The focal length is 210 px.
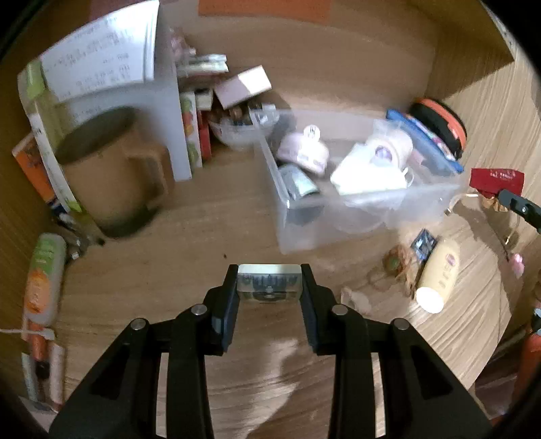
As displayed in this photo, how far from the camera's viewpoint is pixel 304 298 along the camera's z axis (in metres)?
0.10

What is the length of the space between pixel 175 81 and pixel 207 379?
0.26m

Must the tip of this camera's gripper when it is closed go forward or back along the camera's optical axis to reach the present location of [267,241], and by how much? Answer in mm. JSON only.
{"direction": "forward", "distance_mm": 67}

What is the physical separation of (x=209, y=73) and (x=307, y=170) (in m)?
0.16

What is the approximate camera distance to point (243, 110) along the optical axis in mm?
249

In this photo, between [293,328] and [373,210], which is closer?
[293,328]

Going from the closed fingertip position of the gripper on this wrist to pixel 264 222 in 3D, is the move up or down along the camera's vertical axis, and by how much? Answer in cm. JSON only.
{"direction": "up", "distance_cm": 3.1}

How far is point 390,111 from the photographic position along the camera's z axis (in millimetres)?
366

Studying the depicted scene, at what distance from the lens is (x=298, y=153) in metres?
0.21

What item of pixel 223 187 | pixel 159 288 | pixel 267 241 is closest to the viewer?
pixel 159 288

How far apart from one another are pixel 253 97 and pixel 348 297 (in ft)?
0.91

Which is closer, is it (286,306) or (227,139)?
(286,306)

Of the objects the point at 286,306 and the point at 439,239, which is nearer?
the point at 286,306

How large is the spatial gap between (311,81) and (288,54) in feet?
0.22

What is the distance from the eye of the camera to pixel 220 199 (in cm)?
22.9

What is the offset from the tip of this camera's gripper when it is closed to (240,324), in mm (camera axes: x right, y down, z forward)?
(-23, 48, 14)

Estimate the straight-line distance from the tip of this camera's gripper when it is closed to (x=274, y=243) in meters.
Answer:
0.07

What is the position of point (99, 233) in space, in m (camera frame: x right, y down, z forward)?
(-0.193, 0.017, 0.177)

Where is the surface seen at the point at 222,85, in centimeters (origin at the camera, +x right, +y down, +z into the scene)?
(-6.0, -17.2, 22.3)

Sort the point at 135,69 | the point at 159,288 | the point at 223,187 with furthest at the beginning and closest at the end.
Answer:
the point at 223,187 > the point at 159,288 > the point at 135,69

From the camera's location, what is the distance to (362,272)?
7.12 inches

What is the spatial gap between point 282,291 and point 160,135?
0.20m

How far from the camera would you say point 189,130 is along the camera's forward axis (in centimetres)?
21.2

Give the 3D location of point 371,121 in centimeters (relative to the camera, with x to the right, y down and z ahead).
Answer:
(15.3, -14.7, 26.1)

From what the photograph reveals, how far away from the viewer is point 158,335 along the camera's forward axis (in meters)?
0.06

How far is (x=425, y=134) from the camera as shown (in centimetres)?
30.1

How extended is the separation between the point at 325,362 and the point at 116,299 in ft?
0.61
